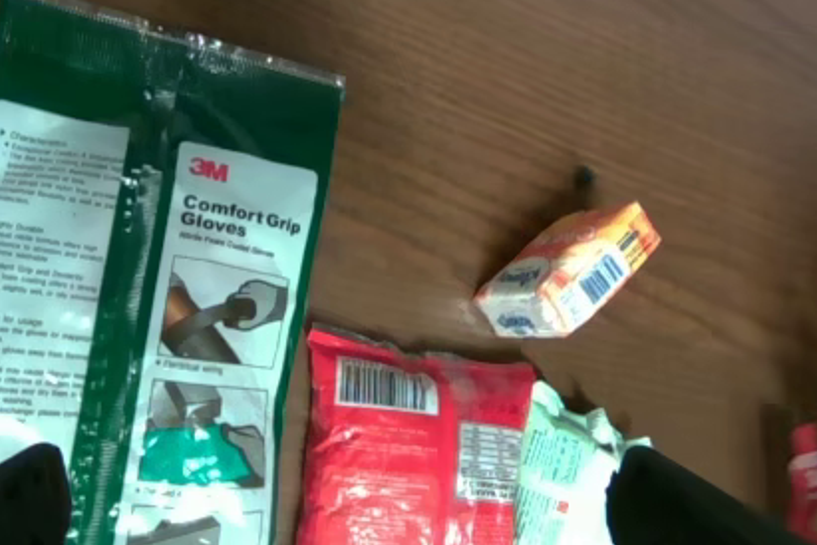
Because of the small orange box @ [579, 261], which side of the frame is the safe lane, right or left? -> left
Would the green glove pack @ [152, 150] be cut away before the middle if you cropped the photo bit by bit from its left side? -> yes
Pushed sideways the long way to the frame's border, which border does the green glove pack @ [152, 150] hit, left or right? -> right
